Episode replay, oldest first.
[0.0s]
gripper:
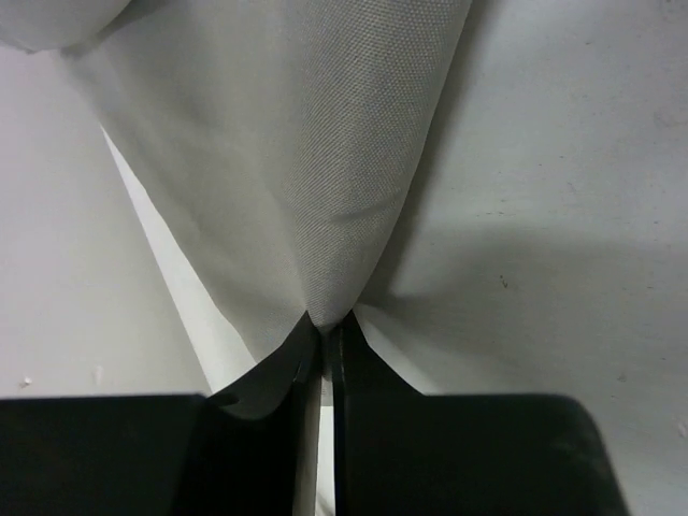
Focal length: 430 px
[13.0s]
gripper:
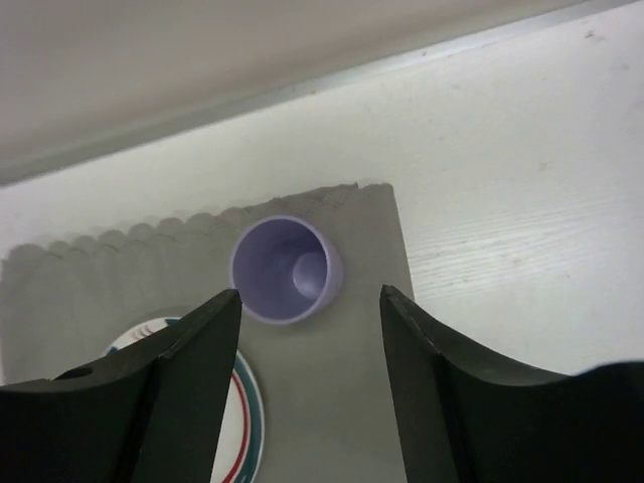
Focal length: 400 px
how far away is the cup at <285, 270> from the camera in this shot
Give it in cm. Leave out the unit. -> 38
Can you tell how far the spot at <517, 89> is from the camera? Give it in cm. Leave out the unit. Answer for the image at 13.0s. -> 38
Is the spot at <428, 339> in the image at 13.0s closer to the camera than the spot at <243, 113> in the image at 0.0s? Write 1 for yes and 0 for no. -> 1
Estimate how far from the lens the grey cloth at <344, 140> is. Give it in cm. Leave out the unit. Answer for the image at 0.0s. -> 11
